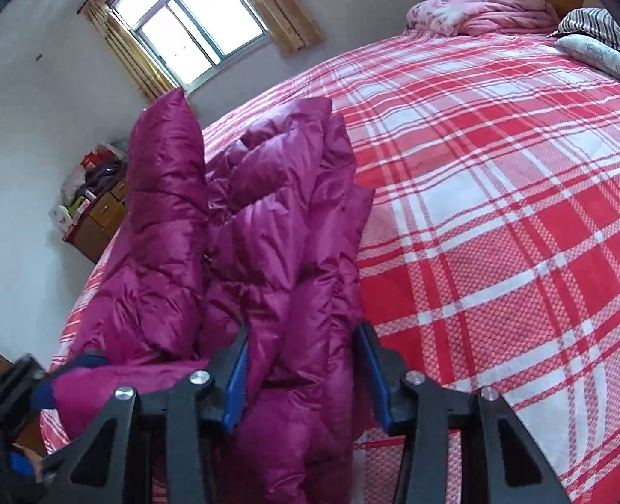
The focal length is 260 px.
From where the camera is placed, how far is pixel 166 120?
13.7 centimetres

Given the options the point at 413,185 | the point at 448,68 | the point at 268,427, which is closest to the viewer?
the point at 268,427

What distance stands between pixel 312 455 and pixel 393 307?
0.078 meters

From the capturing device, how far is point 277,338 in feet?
0.333

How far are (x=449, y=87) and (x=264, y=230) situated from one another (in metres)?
0.313

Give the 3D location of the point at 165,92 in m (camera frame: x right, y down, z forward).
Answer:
(-1.227, -1.392, 1.712)

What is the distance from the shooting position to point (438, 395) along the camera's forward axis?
63 millimetres

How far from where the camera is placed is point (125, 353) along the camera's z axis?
106 millimetres

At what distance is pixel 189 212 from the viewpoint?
0.456 feet

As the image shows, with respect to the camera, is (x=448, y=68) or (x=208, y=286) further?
(x=448, y=68)

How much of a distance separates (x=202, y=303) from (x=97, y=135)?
3.128 meters

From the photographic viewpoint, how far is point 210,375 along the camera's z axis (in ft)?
0.237

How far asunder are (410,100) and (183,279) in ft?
1.018

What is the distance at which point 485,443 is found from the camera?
4.2 centimetres

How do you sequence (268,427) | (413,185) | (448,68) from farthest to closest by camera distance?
(448,68) → (413,185) → (268,427)

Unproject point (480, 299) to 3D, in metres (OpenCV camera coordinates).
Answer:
(0.077, 0.020, 0.099)

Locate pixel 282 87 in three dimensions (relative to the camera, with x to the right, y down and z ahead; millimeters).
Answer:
(-105, -664, 912)

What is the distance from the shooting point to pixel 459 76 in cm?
26.4

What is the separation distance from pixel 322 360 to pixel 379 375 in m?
0.028

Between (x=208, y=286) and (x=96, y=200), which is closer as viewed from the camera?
(x=208, y=286)

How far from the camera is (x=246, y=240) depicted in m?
0.118

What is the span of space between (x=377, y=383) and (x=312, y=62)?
7.098ft

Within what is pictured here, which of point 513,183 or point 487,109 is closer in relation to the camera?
point 513,183
